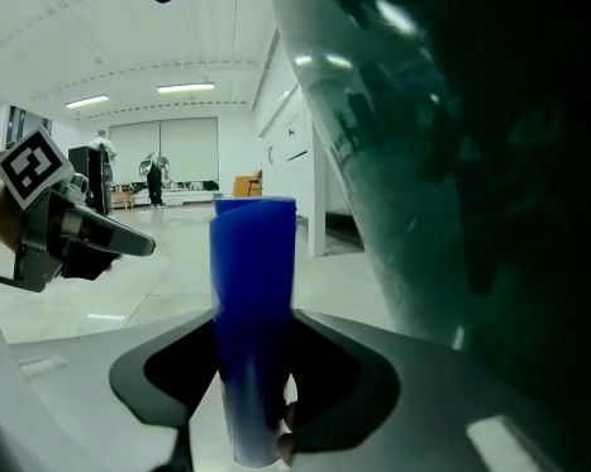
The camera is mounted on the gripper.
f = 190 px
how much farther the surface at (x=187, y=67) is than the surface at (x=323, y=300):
76.2 in
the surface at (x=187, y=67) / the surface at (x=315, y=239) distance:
158.3 in
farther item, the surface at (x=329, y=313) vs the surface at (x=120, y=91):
the surface at (x=120, y=91)
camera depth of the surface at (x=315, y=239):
30.2 in
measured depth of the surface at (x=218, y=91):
139.5 in
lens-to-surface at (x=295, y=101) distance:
29.3 in
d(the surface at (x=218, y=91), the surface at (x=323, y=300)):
198.5 in
